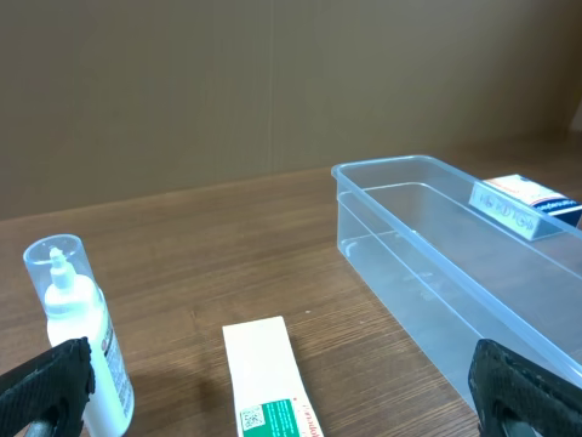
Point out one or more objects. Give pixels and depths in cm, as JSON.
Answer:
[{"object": "bottle", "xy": [76, 322], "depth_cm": 21.6}]

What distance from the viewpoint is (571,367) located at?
7.71 inches

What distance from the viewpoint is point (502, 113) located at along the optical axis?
2.730 ft

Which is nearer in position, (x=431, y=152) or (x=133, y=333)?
(x=133, y=333)

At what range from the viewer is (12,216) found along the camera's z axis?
529 mm

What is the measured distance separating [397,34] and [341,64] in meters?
0.110

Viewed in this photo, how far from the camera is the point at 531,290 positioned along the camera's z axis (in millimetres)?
364

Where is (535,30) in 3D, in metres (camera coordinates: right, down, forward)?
(0.473, -0.363, 0.764)

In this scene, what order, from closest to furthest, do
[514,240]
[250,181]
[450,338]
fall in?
[450,338] → [514,240] → [250,181]

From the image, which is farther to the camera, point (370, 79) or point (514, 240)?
point (370, 79)

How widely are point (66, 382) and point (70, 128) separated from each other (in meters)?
0.514

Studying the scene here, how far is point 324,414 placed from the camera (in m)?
0.278

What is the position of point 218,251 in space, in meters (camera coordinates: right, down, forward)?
(-0.085, 0.039, 0.464)

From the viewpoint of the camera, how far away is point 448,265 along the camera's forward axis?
274mm

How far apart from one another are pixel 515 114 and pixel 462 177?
1.843 ft

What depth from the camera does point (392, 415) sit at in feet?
0.910

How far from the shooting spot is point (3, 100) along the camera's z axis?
46.5 cm

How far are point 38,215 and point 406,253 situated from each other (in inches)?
19.53
